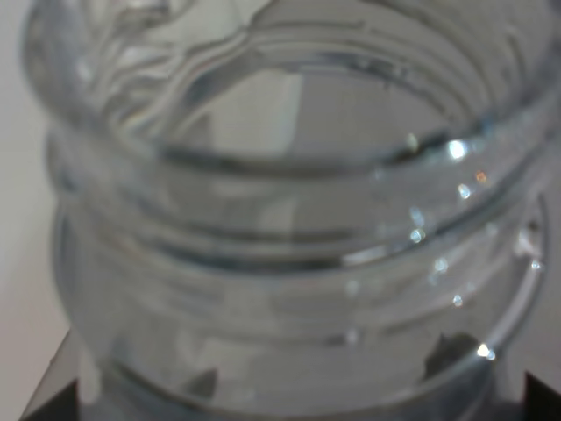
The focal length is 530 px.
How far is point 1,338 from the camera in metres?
0.308

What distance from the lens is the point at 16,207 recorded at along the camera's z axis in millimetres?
280

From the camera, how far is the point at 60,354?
1.171ft

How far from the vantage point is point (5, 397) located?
328 millimetres

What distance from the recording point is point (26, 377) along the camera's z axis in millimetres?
339

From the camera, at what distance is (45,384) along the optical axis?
1.157 feet

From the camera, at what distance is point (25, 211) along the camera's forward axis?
28.7 centimetres

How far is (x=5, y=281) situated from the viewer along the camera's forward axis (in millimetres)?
294
